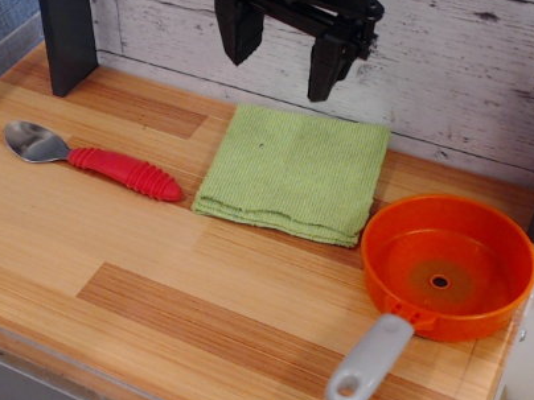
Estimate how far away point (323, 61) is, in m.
0.41
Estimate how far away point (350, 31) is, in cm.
40.3
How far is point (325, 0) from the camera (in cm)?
39.5
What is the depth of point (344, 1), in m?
0.39
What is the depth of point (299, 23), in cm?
42.0
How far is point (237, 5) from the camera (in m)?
0.43
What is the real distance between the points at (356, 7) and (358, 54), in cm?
2.6
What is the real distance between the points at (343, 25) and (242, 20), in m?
0.07
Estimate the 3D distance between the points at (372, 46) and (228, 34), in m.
0.09
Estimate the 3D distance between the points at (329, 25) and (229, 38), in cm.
6.4
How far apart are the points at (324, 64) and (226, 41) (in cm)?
6.6
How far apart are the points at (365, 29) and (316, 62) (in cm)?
3.2
